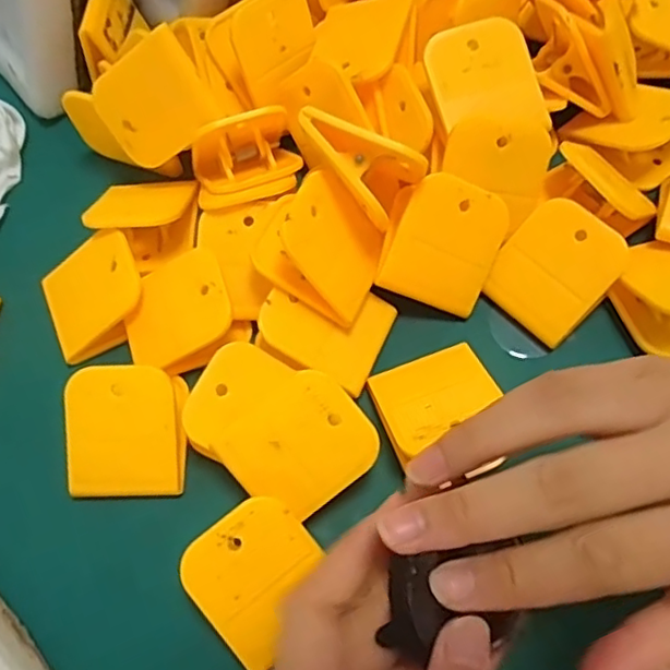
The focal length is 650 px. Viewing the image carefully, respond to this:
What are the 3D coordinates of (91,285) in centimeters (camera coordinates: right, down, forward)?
(-11.6, -2.4, 30.8)

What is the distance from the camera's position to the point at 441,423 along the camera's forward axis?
0.255 metres

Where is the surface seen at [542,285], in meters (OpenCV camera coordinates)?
(0.092, -0.022, 0.287)

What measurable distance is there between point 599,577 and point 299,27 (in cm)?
27.6

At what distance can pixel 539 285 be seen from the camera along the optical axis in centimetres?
28.8

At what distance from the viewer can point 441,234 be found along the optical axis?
0.285 m

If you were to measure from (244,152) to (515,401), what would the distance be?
0.662 feet

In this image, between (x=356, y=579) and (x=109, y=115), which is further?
(x=109, y=115)

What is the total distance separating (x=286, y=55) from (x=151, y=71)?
6.7 cm

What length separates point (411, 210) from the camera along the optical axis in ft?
0.920

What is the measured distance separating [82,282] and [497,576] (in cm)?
23.1

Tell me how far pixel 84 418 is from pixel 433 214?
17.3 centimetres

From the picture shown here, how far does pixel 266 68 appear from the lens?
0.313 m

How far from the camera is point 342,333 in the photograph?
0.285 meters

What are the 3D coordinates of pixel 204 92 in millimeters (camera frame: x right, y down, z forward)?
(-60, -112, 297)

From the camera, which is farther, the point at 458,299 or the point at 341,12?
the point at 341,12

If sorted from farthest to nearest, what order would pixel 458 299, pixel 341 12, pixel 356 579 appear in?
pixel 341 12
pixel 458 299
pixel 356 579

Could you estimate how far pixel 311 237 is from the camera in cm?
26.5

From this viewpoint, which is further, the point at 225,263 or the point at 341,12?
the point at 341,12

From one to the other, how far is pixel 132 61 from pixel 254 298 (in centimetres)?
12.2

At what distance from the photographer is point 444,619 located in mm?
178

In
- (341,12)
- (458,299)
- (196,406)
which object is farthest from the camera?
(341,12)

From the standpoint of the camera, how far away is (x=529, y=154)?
285 mm
